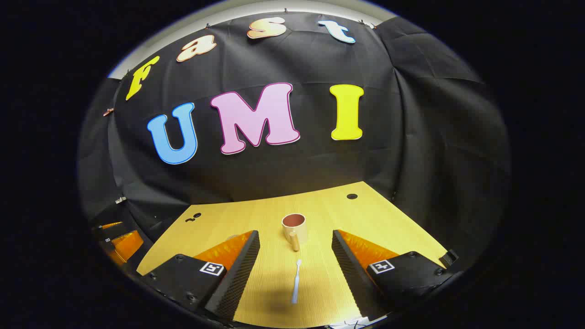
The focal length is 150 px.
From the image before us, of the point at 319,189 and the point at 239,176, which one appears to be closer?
the point at 239,176

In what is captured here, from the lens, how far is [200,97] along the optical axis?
1.567 feet

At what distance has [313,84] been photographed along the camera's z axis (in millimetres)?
533

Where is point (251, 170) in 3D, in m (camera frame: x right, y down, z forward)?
(-0.198, 0.010, 0.675)

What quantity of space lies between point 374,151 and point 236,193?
30.96 inches

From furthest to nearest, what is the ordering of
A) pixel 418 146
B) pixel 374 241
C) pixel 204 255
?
pixel 418 146, pixel 374 241, pixel 204 255

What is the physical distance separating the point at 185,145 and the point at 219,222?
0.450 m

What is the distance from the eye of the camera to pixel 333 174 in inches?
29.23

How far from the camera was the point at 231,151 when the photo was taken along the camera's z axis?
609mm

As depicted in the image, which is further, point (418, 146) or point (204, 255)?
point (418, 146)

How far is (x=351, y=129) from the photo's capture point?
25.22 inches

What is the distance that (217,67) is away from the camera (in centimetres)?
43.5

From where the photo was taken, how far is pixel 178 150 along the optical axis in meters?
0.559

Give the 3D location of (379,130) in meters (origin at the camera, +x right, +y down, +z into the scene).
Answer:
(0.452, -0.230, 0.653)

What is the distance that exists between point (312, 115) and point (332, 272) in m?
0.647

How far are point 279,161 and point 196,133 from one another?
422mm

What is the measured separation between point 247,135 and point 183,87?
17.48 inches

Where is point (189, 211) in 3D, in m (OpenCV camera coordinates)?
(-0.633, 0.299, 0.705)

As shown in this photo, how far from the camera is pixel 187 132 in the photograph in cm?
53.2

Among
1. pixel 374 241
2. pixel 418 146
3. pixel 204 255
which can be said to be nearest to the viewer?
pixel 204 255

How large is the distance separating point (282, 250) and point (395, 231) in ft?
1.263

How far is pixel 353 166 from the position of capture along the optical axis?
729mm

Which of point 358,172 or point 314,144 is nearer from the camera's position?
point 314,144
